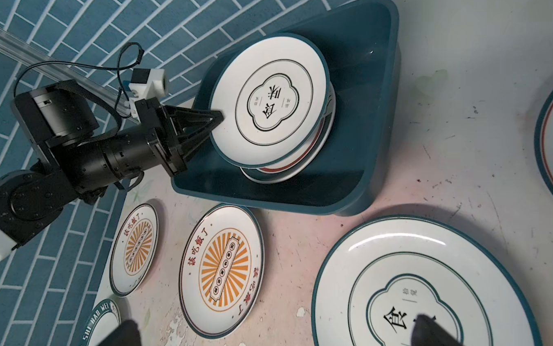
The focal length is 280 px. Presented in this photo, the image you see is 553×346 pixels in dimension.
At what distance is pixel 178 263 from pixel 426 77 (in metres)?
0.470

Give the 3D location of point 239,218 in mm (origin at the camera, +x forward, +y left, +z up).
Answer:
(427, 57, -67)

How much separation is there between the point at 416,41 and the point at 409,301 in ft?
0.947

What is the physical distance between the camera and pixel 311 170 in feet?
1.249

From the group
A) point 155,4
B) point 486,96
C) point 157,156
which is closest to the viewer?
point 486,96

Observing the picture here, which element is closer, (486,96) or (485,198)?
(485,198)

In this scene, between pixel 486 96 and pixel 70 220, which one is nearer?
pixel 486 96

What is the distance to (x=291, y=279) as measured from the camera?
13.78 inches

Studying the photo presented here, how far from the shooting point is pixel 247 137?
386 mm

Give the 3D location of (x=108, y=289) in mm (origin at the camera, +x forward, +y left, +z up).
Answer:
(620, 383, -248)

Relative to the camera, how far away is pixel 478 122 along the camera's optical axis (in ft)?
0.923

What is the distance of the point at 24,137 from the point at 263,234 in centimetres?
62.1

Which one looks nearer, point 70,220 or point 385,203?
point 385,203

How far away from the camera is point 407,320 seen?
0.261m

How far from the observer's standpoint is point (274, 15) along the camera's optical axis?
1.574 ft

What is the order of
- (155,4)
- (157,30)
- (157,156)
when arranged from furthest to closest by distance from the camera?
1. (157,30)
2. (155,4)
3. (157,156)

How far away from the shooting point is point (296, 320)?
1.072 ft

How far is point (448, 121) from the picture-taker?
299 millimetres

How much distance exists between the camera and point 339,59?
15.89 inches

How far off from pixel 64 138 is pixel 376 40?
393 millimetres

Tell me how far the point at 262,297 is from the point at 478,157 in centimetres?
28.9

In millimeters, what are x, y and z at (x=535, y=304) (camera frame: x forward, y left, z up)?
(216, -199, -95)

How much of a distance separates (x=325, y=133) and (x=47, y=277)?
0.702 meters
